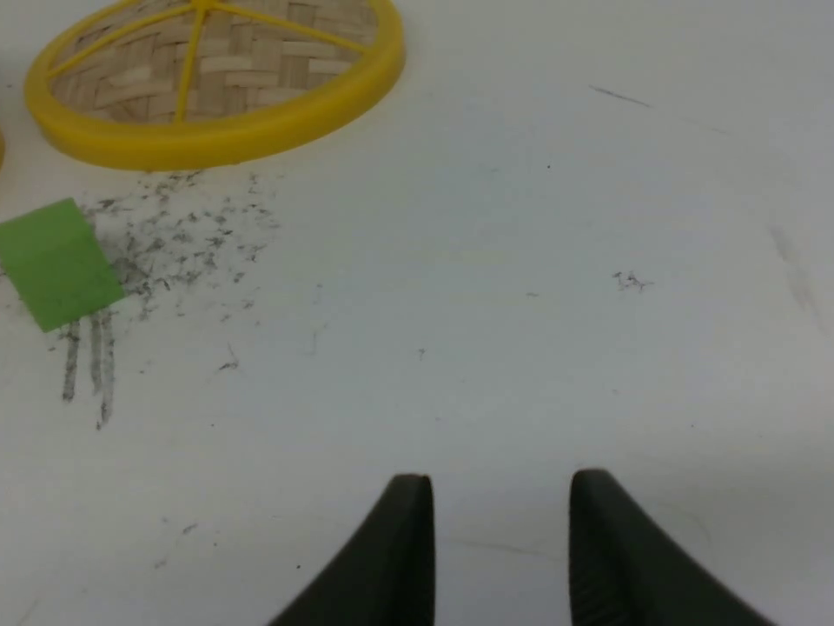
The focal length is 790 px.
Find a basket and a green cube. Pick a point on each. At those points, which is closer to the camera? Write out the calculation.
Basket: pixel (181, 83), depth ≈ 41.6 cm
Green cube: pixel (45, 244), depth ≈ 31.2 cm
Compare the depths: 31.2 < 41.6
Closer to the camera: green cube
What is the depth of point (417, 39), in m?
0.49
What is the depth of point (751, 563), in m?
0.23
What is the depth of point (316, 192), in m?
0.38
